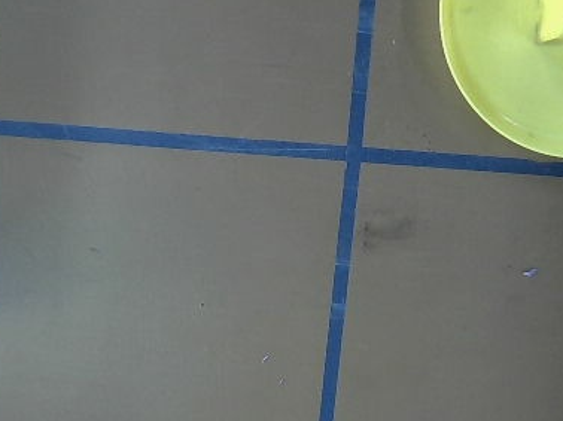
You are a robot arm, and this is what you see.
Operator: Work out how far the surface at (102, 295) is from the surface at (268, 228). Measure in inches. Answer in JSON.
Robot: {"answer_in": 5}
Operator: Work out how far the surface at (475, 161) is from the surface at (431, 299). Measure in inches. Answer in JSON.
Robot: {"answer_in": 4}
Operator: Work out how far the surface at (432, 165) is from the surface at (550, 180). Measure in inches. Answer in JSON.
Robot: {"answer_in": 3}
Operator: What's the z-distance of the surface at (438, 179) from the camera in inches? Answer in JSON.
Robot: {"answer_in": 18}
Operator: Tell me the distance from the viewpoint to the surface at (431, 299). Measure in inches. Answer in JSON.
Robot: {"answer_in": 19}
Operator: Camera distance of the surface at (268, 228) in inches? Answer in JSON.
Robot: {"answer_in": 18}
